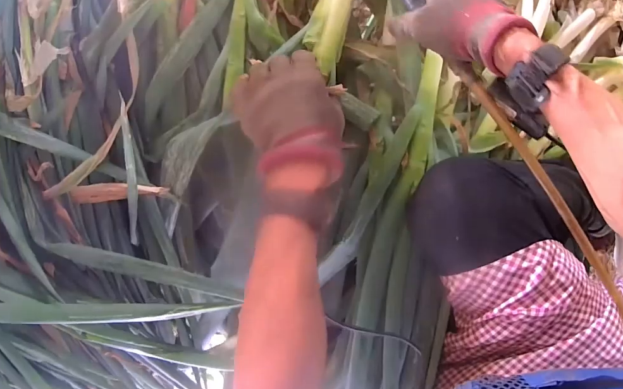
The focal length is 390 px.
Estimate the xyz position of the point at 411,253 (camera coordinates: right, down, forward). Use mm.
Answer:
(109, 68, 416)

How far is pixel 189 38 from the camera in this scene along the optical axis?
0.39 m

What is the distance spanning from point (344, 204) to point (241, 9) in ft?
0.84

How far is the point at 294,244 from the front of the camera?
0.31 meters

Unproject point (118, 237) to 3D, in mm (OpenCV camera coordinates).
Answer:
(-254, 64, 464)

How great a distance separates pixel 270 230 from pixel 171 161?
157mm

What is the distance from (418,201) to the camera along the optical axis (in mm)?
356

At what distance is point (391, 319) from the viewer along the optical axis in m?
0.41

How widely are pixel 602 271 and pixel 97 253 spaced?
0.51 m

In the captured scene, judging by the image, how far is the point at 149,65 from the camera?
1.395 ft

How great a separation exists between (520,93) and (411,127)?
161 mm

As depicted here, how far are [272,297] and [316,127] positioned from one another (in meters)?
0.15

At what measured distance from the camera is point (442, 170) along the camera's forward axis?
1.160 ft

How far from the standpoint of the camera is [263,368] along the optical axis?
27.4 cm

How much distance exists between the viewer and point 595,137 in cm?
22.3

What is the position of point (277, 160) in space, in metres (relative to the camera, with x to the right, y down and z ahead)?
(-0.029, -0.029, 0.334)

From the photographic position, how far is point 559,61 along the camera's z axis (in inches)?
9.04
